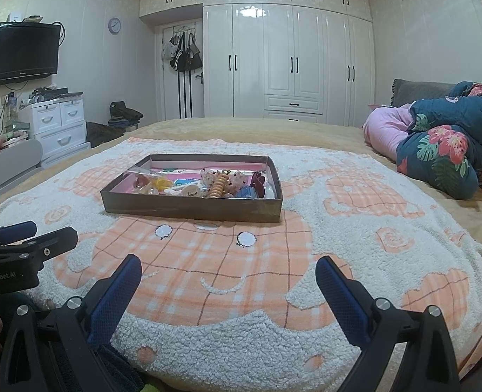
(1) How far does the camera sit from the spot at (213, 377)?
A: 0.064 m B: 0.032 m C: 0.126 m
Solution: C
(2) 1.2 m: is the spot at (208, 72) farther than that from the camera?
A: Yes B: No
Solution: A
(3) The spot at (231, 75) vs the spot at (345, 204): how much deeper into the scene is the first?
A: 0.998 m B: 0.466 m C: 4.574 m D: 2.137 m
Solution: D
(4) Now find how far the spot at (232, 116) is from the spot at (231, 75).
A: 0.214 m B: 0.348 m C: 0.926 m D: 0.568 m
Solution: D
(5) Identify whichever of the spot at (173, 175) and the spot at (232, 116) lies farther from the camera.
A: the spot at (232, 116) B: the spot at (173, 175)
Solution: A
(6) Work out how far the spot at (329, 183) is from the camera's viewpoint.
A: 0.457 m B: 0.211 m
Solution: A
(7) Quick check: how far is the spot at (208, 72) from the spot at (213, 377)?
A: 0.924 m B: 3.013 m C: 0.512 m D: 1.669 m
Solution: B
